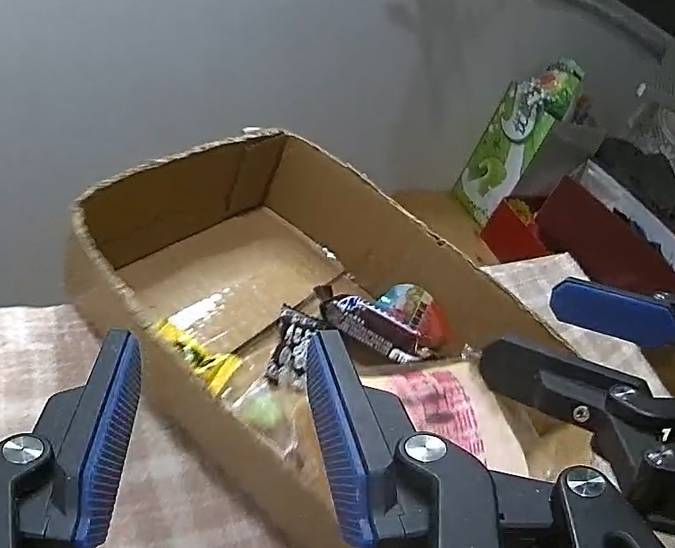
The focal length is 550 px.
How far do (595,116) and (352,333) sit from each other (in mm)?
943

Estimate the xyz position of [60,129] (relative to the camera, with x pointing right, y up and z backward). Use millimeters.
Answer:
(-321, 166, -563)

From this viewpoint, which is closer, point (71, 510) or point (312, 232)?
point (71, 510)

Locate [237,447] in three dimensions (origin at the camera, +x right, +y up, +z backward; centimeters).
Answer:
(-3.5, -6.6, -19.6)

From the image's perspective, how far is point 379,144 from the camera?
82.2cm

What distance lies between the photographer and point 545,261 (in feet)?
1.527

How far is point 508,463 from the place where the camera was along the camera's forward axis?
0.244m

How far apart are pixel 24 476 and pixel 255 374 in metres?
0.204

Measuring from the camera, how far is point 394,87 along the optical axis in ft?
2.461

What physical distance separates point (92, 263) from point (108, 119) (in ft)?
1.476

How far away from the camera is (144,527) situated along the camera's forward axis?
7.80 inches

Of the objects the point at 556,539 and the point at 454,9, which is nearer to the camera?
the point at 556,539

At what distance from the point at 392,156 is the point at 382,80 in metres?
0.150

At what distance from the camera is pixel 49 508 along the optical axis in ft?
0.218

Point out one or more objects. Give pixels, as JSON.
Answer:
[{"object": "open cardboard box", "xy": [110, 263]}]

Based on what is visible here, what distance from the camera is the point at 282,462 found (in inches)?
7.00

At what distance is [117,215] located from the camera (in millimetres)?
252

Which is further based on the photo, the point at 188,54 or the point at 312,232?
the point at 188,54
